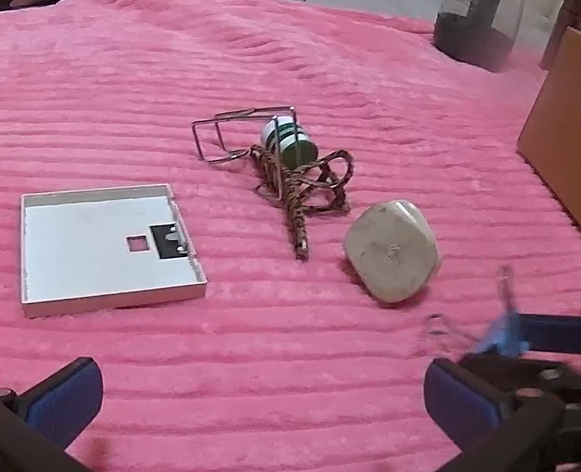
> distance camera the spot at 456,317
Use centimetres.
26.4 cm
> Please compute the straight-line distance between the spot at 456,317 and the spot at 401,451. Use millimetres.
93 mm
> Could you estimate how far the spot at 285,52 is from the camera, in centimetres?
50.1 cm
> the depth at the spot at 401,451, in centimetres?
19.5 cm
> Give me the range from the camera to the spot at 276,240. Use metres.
0.288 m
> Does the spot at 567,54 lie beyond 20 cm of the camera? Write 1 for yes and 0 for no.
1
